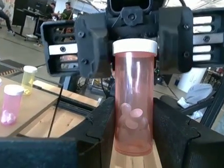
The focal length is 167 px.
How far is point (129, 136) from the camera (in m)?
0.090
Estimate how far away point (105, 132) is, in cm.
6.7
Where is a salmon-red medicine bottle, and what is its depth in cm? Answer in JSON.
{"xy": [131, 111], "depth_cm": 9.1}
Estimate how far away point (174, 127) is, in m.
0.068
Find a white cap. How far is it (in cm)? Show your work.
Position in the image: (134, 47)
Opposite edges: (113, 46), (156, 46)
Size in the image = 156 - 113 = 43 px
True size: about 2.5 cm
Depth = focal length * true size / size in the image = 167 * 2.5 / 43 = 9.7 cm
